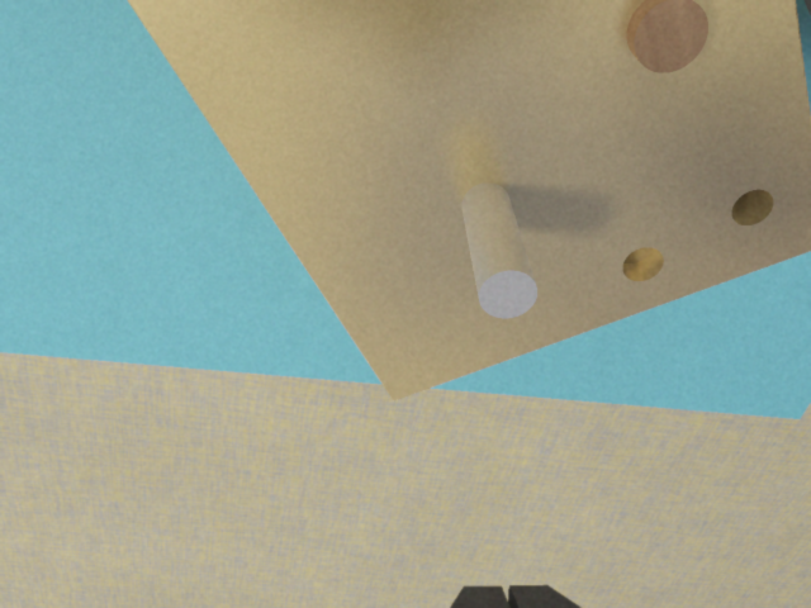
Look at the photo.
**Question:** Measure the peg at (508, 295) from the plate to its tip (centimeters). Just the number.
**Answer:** 4.1

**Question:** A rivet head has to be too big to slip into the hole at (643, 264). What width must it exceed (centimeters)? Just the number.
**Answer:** 1.1

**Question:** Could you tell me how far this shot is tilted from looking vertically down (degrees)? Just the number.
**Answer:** 36

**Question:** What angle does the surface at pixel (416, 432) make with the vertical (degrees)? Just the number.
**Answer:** 90

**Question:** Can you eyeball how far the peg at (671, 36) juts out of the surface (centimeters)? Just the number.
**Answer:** 0.6

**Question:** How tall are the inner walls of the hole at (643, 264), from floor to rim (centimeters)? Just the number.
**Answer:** 0.9

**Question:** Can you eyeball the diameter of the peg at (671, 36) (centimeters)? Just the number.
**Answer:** 1.6

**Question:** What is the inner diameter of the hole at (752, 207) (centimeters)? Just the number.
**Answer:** 1.1

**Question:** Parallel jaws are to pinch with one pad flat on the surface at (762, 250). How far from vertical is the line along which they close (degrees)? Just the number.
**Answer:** 0

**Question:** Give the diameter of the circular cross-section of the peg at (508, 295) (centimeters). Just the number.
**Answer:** 1.3

